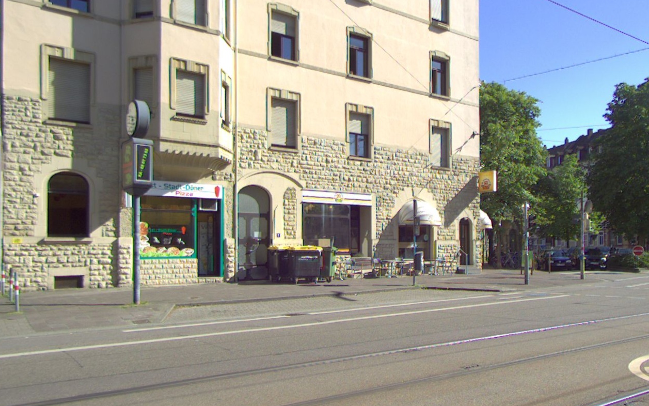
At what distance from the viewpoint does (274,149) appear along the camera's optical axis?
67.4 ft

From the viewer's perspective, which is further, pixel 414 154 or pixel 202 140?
pixel 414 154

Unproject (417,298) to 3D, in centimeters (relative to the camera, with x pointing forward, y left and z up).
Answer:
(1517, -282, -277)

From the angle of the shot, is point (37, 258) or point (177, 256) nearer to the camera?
point (37, 258)

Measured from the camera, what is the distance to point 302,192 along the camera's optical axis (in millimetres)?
21058

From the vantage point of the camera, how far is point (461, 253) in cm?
2626

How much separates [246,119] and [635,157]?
95.6ft

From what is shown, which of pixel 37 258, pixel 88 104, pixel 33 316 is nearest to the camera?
pixel 33 316

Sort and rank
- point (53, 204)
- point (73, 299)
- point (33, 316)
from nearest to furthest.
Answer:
point (33, 316) < point (73, 299) < point (53, 204)

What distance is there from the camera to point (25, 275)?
51.3 feet

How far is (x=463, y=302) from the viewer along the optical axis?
13113 millimetres

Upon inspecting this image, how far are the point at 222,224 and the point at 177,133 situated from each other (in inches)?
143

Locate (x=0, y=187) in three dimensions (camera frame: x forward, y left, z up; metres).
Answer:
(15.52, 9.59, 0.42)

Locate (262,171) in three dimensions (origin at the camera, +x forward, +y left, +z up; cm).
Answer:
(2015, 244, 115)

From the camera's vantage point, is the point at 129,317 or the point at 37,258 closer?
the point at 129,317

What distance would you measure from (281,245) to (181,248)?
143 inches

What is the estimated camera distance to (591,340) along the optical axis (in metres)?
7.48

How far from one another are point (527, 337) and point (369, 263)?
15.0 meters

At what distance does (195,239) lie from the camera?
20.0 metres

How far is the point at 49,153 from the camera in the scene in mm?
16275

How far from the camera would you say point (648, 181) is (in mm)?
35329

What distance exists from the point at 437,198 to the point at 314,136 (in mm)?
7486

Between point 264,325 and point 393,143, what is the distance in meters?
15.3
